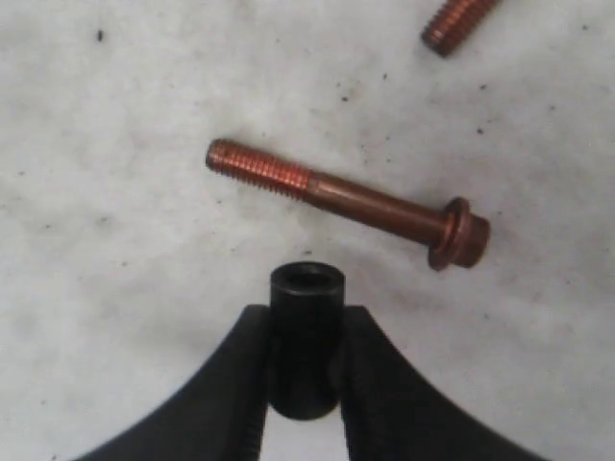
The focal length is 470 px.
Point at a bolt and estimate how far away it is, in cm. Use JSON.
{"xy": [350, 205], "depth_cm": 12.0}
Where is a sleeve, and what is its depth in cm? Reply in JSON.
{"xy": [305, 336], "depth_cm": 10.4}
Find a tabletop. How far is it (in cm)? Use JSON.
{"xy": [97, 289], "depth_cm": 13.9}
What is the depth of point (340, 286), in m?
0.106
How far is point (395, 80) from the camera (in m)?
0.119
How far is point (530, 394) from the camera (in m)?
0.149
